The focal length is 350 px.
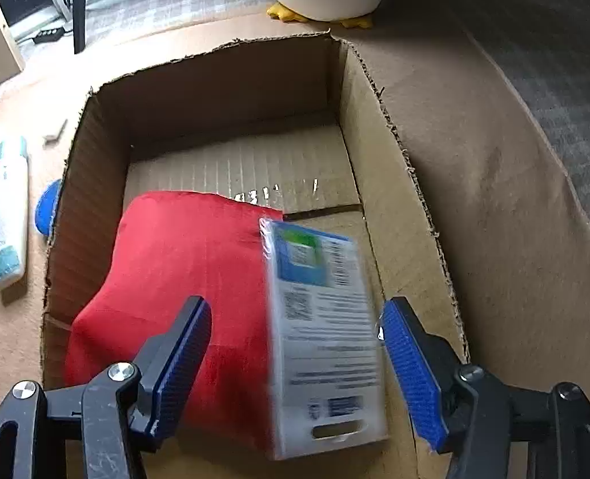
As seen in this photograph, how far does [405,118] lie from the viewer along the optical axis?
240 millimetres

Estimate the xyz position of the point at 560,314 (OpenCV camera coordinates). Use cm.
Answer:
(16.6, 5.1, 17.2)

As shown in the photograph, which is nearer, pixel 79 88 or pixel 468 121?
pixel 468 121

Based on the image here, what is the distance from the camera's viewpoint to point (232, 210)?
17.8 centimetres

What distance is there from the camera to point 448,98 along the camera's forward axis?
24.6cm

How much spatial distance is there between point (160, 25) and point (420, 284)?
0.39 metres

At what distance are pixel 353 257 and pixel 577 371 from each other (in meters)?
0.17

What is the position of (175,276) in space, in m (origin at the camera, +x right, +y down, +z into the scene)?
(-0.053, 0.017, 0.150)

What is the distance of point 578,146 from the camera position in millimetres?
223

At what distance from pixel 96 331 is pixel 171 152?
5.72 inches

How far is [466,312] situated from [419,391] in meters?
0.12

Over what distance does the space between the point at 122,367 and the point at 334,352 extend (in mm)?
97

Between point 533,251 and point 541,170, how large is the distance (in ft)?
0.23

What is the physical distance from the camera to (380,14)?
0.30m

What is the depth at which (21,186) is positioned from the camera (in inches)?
8.98

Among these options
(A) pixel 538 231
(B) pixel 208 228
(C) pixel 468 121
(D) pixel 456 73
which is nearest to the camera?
(B) pixel 208 228

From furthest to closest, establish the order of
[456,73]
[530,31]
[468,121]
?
[530,31]
[456,73]
[468,121]

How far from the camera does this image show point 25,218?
0.741ft

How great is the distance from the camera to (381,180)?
0.580 ft

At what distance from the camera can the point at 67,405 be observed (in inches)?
2.61

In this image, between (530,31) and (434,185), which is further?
(530,31)

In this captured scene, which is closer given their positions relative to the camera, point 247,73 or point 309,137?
point 247,73

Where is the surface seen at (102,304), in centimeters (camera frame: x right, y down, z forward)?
(-8.5, 3.0, 13.8)
